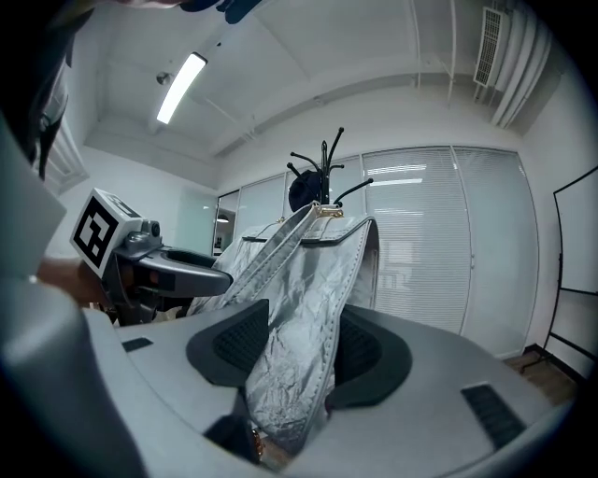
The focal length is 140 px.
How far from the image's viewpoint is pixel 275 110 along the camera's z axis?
1.57 meters

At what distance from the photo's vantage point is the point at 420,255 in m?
0.98

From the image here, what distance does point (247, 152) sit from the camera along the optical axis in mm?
2171

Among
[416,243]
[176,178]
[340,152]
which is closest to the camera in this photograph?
[416,243]

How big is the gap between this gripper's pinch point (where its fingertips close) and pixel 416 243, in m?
1.35

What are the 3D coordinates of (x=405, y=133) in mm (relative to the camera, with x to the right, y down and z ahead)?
(1066, -1049, 1043)

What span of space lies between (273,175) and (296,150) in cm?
45.4

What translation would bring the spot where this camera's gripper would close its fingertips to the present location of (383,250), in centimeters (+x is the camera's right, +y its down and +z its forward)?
(74.9, 6.9, 103.9)

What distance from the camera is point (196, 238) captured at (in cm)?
216.9

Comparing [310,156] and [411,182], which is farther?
[310,156]

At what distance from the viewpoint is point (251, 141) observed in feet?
6.69

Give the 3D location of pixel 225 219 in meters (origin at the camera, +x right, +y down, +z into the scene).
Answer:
(-1.375, -0.317, 2.422)

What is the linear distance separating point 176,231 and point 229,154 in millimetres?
1782

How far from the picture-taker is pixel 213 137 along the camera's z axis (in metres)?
1.97

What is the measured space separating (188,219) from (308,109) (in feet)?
8.51

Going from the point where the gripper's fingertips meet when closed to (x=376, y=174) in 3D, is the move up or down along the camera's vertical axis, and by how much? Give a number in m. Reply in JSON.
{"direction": "up", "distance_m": 0.660}

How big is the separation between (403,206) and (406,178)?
0.28 metres

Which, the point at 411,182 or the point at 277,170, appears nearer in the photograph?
the point at 411,182

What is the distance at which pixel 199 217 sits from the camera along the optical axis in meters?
2.21

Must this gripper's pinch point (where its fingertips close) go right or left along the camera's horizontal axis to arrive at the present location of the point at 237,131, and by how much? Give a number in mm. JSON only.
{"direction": "left", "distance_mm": 1012}

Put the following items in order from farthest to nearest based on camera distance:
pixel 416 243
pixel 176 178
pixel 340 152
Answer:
pixel 176 178 > pixel 340 152 > pixel 416 243

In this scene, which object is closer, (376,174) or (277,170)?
(376,174)

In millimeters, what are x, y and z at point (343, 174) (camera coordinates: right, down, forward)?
(451, -656, 1365)

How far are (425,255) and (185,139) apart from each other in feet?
12.22

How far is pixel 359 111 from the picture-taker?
128.4cm

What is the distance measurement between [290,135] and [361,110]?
1.00m

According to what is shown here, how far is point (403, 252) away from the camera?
3.487 feet
